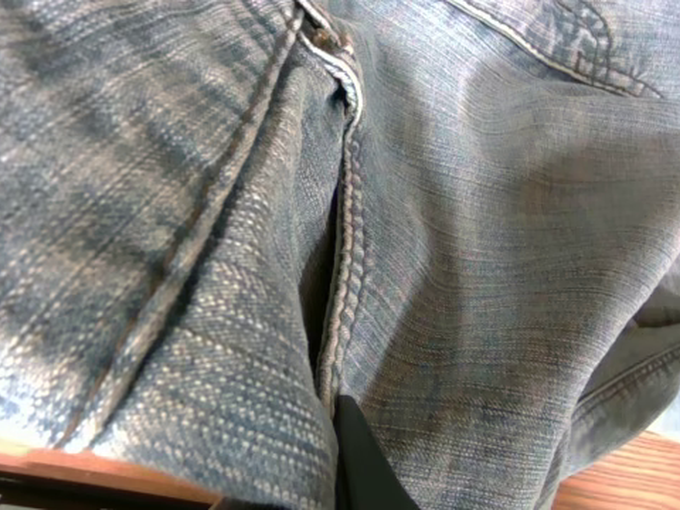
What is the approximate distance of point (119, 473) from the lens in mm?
376

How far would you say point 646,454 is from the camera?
15.80 inches

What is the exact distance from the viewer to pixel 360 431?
0.247ft

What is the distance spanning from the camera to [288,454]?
0.068 meters

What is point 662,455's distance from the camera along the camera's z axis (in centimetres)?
40.3

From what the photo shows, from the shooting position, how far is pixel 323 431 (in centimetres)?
7.8

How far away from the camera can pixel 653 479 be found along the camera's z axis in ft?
1.380

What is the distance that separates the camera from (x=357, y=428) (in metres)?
0.076
